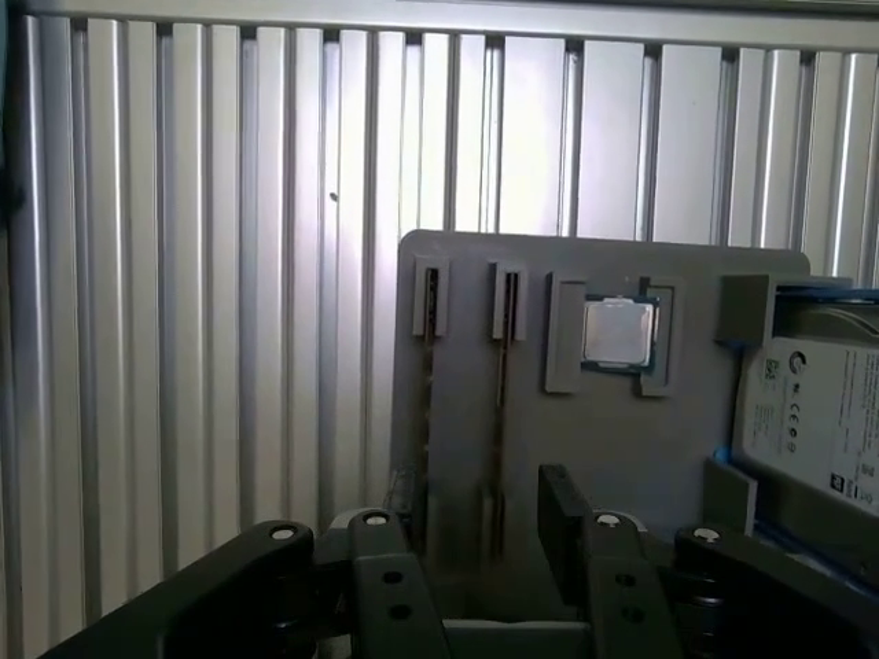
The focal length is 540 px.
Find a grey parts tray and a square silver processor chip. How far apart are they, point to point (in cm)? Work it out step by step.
Grey parts tray: at (489, 305), depth ≈ 26.3 cm
Square silver processor chip: at (618, 323), depth ≈ 25.9 cm
Offset across the image ≈ 6.2 cm
Depth offset = 26.3 - 25.9 = 0.4 cm
Distance = √(offset across the image² + depth offset²) = √(6.2² + 0.4²) = 6.2 cm
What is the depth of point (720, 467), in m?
0.26
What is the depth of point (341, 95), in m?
0.26
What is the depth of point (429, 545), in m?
0.28
